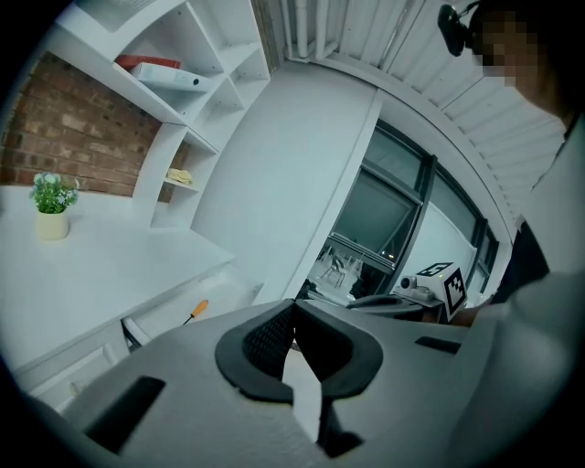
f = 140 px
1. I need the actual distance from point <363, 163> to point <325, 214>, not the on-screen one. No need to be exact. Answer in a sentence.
The real-world distance between point <363, 163> and point <325, 214> is approximately 760 millimeters.
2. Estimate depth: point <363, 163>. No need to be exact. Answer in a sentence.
The depth of point <363, 163> is 1220 millimeters.
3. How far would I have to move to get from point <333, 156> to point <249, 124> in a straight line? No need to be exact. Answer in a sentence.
The estimated distance from point <249, 124> to point <333, 156> is 783 millimeters.
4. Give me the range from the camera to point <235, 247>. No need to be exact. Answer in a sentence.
The range from the camera to point <235, 247> is 1072 millimeters.
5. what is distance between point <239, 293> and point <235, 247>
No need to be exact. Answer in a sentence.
In the real scene, point <239, 293> and point <235, 247> are separated by 513 millimeters, point to point.
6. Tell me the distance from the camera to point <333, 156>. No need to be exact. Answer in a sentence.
Point <333, 156> sits 992 millimeters from the camera.
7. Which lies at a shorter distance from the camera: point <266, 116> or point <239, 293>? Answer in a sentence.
When point <266, 116> and point <239, 293> are compared by distance to the camera, the closer is point <239, 293>.
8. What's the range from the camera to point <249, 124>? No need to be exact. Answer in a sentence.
As far as I can tell, point <249, 124> is 1015 millimeters from the camera.
